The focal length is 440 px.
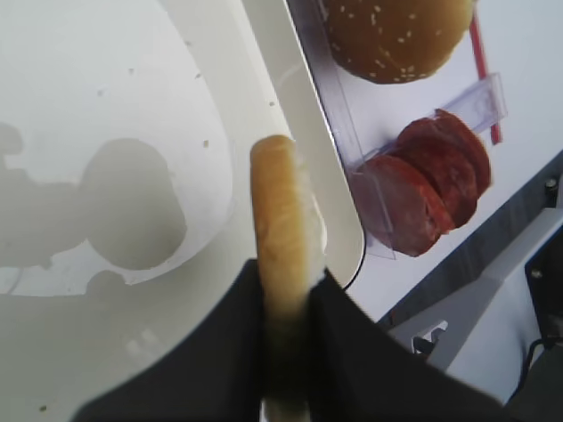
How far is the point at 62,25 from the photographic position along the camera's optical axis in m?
0.178

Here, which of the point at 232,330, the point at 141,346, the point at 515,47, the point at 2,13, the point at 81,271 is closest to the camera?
the point at 232,330

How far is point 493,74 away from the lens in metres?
0.355

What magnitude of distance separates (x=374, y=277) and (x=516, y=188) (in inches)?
7.45

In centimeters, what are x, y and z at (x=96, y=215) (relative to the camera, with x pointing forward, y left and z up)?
(19.5, 8.2, -0.2)

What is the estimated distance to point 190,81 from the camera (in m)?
0.211

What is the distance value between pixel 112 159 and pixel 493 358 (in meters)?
0.366

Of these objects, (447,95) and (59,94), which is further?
(447,95)

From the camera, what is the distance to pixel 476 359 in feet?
1.283

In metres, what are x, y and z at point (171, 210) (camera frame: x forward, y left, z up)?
(0.214, 0.054, 0.000)

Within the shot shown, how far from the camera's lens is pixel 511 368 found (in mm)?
409

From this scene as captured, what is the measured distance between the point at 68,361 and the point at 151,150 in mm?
100

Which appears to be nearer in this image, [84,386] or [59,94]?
[59,94]

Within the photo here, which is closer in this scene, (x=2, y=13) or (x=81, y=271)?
(x=2, y=13)

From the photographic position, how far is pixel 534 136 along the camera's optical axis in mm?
405

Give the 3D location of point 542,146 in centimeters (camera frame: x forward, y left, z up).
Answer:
(41.8, -25.0, 6.2)

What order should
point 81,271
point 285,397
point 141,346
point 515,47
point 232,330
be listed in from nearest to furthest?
point 232,330 → point 285,397 → point 81,271 → point 141,346 → point 515,47

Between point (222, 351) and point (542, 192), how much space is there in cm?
44.6

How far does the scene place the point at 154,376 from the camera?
66 millimetres

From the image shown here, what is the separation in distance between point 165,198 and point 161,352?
77mm

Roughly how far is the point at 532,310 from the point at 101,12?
39.9 centimetres

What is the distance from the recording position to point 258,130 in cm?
23.7

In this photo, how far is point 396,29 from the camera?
0.192 meters
